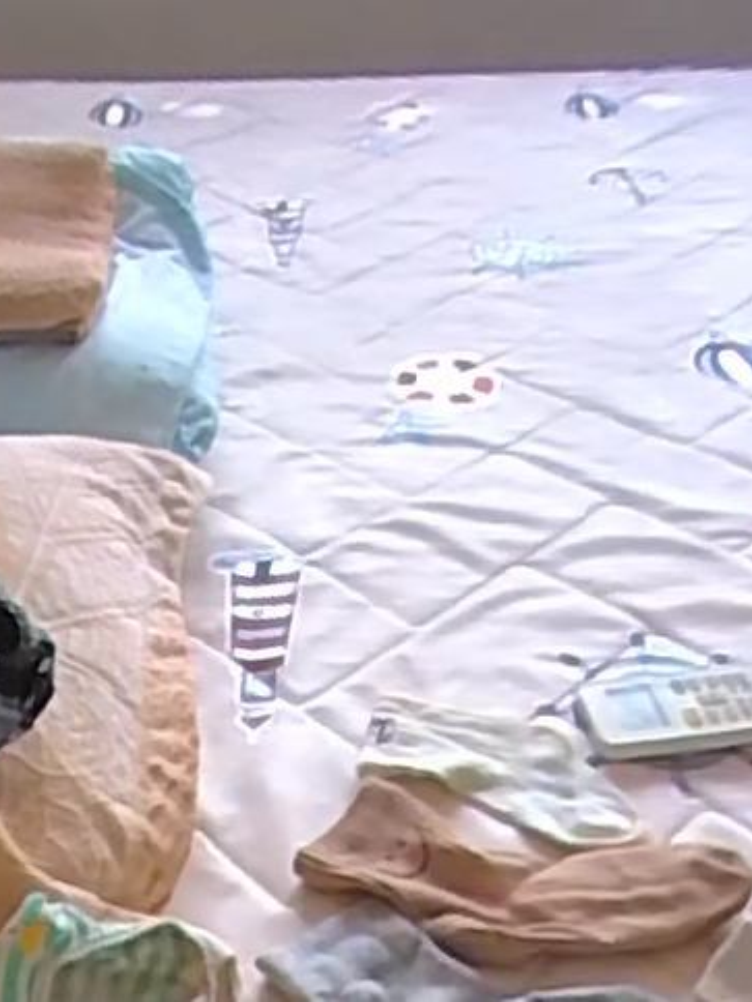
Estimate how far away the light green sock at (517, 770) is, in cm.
75.8
